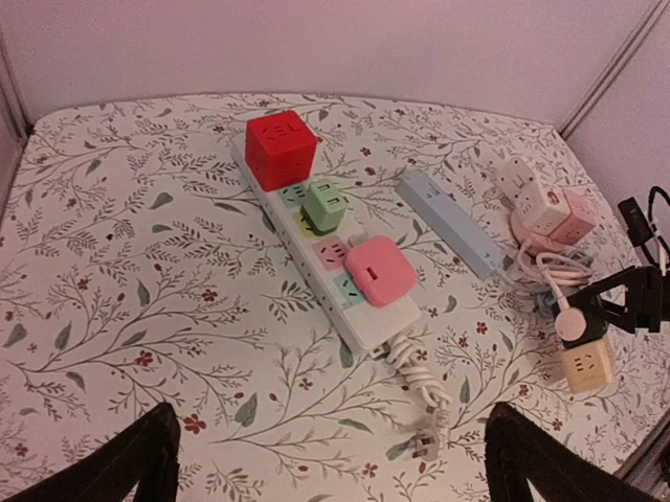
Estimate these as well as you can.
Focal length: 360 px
Express the beige cube socket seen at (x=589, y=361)'s location in a fingertip-centered frame whose axes match the camera (x right, y down, z forward). Units: centimeters. [28.9, 7.6, 22.1]
what's the x/y/z offset of the light blue power strip from the fingertips in centimeters? camera axes: x right, y down, z forward [15.4, -8.4, 35.3]
